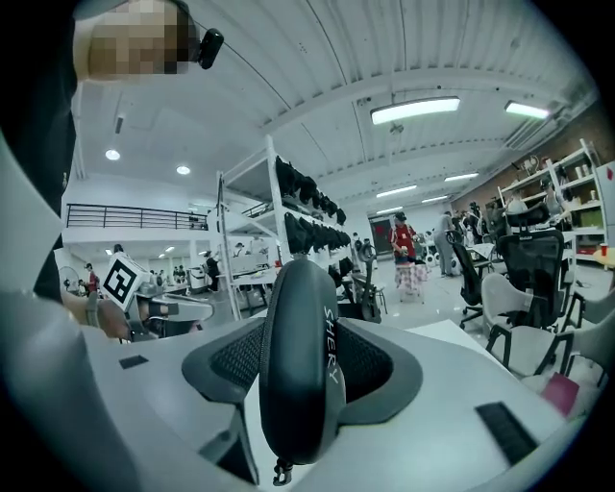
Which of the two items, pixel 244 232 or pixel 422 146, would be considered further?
pixel 422 146

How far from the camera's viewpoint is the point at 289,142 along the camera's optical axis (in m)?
2.06

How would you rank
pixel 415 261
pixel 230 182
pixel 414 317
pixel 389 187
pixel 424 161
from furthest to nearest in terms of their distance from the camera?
pixel 389 187, pixel 424 161, pixel 415 261, pixel 414 317, pixel 230 182

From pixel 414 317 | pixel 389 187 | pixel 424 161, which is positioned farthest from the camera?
pixel 389 187

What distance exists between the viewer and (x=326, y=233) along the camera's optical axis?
1.34m

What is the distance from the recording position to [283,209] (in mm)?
895

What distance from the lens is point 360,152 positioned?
8.388 feet

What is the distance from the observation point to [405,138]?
2.12 metres

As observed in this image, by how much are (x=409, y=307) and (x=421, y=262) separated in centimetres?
76.4

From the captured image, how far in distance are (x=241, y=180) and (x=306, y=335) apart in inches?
53.34

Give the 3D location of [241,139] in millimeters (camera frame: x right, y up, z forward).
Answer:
(-895, 1504, 1679)

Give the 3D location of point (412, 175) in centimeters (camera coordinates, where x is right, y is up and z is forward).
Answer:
(327.1, 218.6, 360.0)

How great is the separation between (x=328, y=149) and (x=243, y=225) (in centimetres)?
229.1

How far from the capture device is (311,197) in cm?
128.4

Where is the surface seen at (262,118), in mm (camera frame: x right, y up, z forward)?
(-551, 1657, 1483)

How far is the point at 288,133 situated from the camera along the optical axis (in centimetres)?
184.2

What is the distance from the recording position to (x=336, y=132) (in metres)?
1.95

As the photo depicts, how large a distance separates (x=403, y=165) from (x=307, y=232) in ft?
12.62

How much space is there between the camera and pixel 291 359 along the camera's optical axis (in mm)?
82

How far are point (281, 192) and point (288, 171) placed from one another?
14.9 centimetres

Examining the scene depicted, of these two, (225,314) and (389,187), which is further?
(389,187)

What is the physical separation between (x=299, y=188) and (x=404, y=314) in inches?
89.36

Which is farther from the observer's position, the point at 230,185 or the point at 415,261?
the point at 415,261
